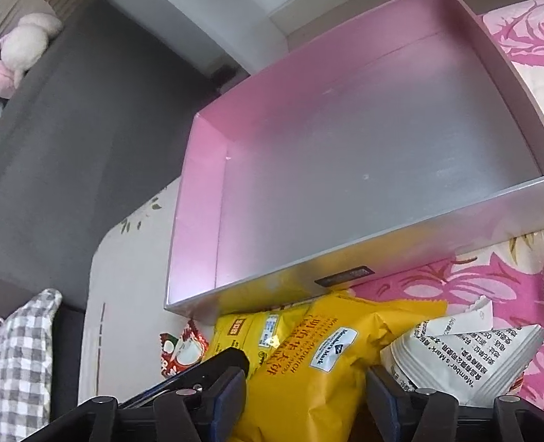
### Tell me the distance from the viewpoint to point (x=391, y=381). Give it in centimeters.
Its depth is about 10.7 cm.

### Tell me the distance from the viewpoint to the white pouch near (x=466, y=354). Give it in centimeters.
Its depth is about 10.2 cm.

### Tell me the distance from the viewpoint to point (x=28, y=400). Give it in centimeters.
Its depth is about 38.1 cm.

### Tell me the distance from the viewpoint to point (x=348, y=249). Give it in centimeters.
Its depth is about 18.1 cm.

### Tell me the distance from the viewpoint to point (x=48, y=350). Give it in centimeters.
Its depth is about 42.2 cm.

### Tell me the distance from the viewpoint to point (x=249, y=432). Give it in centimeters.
Its depth is about 14.1 cm.

